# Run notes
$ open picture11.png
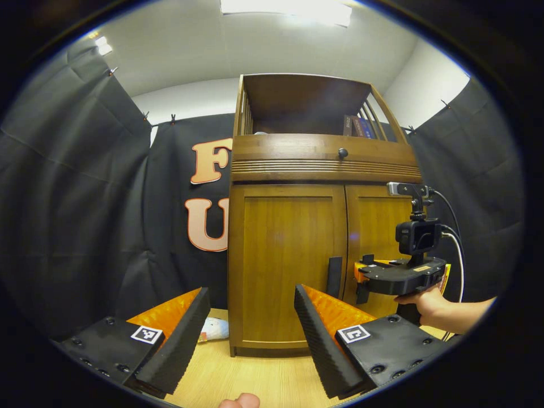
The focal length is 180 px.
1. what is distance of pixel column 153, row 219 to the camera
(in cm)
Approx. 87.9 cm
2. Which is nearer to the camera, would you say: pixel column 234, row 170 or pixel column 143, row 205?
Pixel column 234, row 170
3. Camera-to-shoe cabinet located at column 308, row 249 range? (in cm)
Approx. 40.3 cm
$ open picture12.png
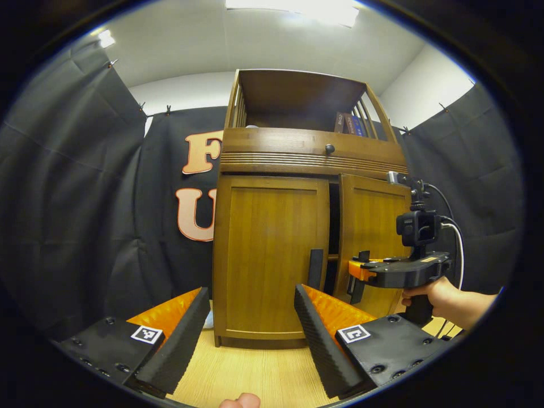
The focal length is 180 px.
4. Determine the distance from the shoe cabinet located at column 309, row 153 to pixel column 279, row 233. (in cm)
Approx. 24.8 cm
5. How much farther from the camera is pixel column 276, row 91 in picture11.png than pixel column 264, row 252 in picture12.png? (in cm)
26.3 cm
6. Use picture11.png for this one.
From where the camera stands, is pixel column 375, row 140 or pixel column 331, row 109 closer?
Pixel column 375, row 140
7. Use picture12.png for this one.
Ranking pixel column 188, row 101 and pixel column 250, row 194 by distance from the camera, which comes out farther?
Pixel column 188, row 101
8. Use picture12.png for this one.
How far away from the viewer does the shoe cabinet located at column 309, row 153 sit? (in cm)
Approx. 46.0 cm
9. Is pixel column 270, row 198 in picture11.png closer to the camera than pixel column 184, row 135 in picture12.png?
Yes
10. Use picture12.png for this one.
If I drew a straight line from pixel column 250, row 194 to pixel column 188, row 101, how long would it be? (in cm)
Approx. 130.1 cm
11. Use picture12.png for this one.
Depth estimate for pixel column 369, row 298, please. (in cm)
Approx. 36.8 cm
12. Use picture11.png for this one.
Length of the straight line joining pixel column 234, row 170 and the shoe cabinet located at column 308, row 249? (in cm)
Approx. 28.2 cm
